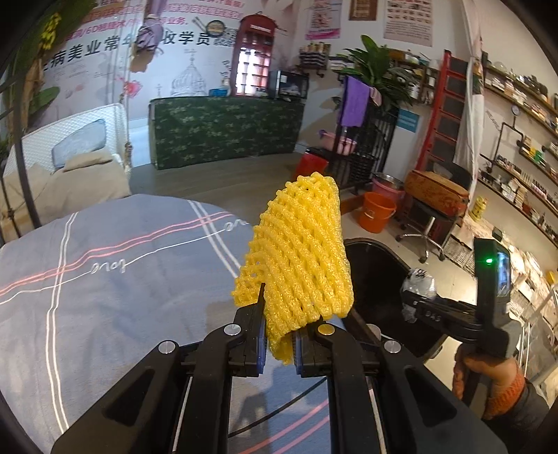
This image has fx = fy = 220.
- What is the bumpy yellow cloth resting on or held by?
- The yellow cloth is held in the black gripper jaws above the bed.
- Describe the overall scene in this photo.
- A black gripper holds up a textured yellow cloth over a bed with a grey-blue striped cover. Behind it is a cluttered room with a white sofa, a large plant, buckets, an office chair and wall shelves full of small items. At the right, a person's hand holds another black gripper device near a dark round basket.
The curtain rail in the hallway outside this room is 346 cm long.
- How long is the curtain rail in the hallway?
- The curtain rail in the hallway is 346 cm long.
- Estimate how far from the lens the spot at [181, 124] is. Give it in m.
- approx. 1.73 m
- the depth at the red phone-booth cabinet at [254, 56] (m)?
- approx. 2.00 m
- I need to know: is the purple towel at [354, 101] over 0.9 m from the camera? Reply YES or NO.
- YES
